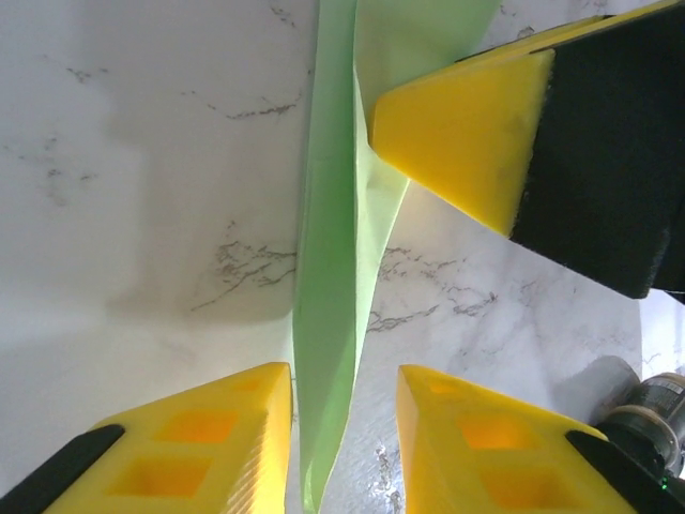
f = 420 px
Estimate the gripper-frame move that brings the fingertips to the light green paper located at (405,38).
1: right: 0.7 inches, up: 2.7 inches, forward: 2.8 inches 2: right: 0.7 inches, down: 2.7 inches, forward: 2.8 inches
1: right: 0.7 inches, up: 2.7 inches, forward: 2.8 inches
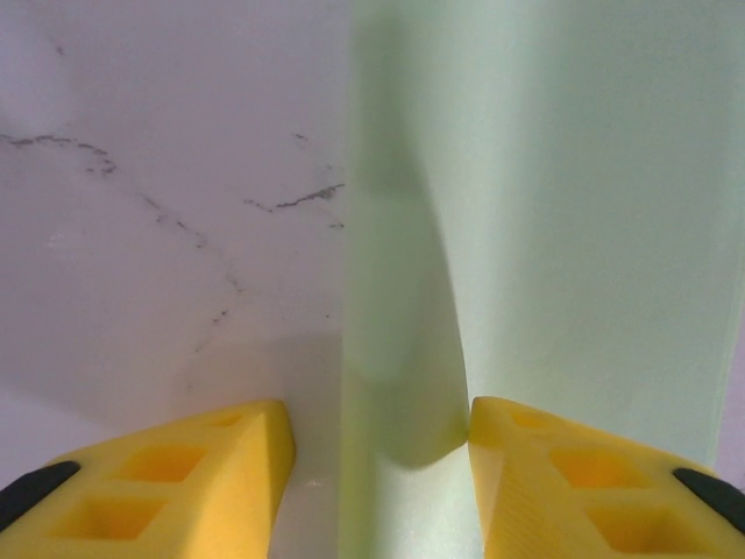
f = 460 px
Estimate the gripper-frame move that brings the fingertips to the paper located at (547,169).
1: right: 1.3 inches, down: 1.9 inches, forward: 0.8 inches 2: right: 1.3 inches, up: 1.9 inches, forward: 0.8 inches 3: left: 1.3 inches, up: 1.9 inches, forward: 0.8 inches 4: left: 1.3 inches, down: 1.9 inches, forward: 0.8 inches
2: right: 1.3 inches, up: 1.9 inches, forward: 0.8 inches
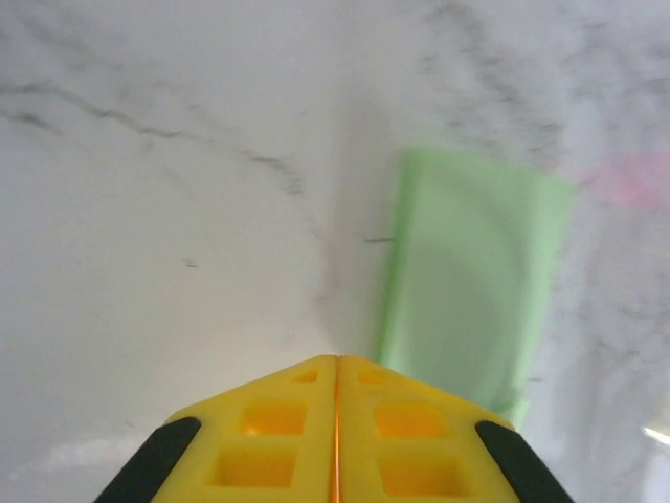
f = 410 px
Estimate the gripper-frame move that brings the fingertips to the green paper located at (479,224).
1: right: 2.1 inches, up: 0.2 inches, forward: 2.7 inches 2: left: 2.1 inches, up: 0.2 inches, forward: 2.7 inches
1: right: 2.1 inches, up: 0.2 inches, forward: 2.7 inches
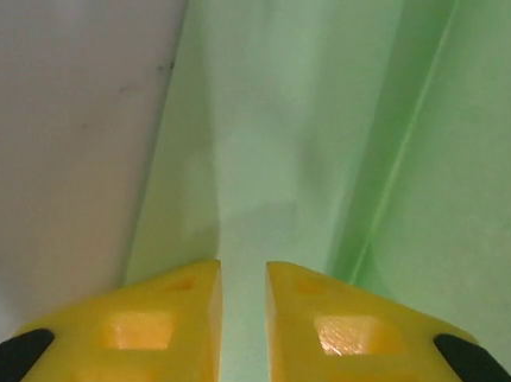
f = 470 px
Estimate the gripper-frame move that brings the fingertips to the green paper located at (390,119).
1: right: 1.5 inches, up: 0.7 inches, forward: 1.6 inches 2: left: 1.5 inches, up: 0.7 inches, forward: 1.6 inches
1: right: 1.5 inches, up: 0.7 inches, forward: 1.6 inches
